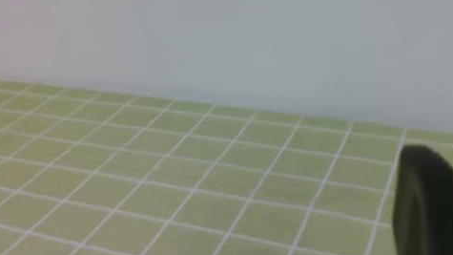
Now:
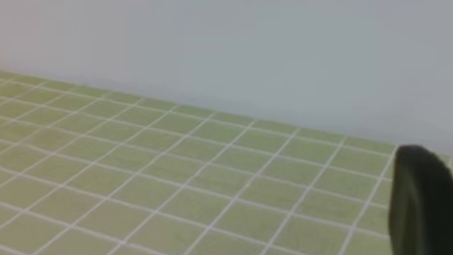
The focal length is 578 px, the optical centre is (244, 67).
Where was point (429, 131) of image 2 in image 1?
[383, 104]
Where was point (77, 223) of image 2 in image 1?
[34, 229]
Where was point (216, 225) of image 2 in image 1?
[175, 219]
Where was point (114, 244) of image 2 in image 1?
[72, 247]
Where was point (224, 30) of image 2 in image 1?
[175, 18]
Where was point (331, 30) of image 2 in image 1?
[280, 11]
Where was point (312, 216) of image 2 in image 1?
[270, 200]
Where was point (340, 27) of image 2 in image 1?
[289, 8]
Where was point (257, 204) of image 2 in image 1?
[216, 193]
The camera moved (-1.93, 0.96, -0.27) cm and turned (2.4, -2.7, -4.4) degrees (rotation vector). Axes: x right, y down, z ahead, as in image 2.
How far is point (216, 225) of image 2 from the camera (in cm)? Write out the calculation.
Same point in image 1: (175, 219)
Lens distortion: small
With the camera's turn undone = (175, 219) rotated by (-2.4, 2.7, 4.4) degrees = (189, 240)
Disparity in x = 189 - 216 = -27 px
Pixels from centre = 189 - 244 = -55 px
Depth = (focal length · move right - pixels from centre · move ahead) / disparity = (578 · (-1.93) - (-55) · (-0.27)) / (-27) = (-1115.54 - 14.85) / (-27) = -1130.39 / (-27) = 41.9 cm
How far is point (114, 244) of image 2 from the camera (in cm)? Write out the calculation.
Same point in image 1: (72, 247)
Lens distortion: small
With the camera's turn undone = (72, 247) rotated by (-2.4, 2.7, 4.4) degrees = (85, 259)
Disparity in x = 85 - 114 = -29 px
Pixels from centre = 85 - 244 = -159 px
Depth = (focal length · move right - pixels from centre · move ahead) / disparity = (578 · (-1.93) - (-159) · (-0.27)) / (-29) = (-1115.54 - 42.93) / (-29) = -1158.47 / (-29) = 39.9 cm
